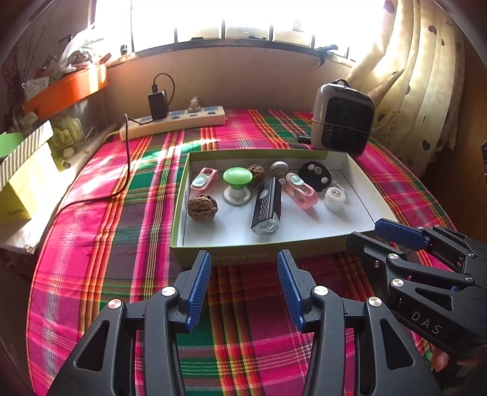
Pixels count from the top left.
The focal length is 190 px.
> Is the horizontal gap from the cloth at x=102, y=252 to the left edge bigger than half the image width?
no
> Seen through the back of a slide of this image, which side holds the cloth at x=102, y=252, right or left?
right
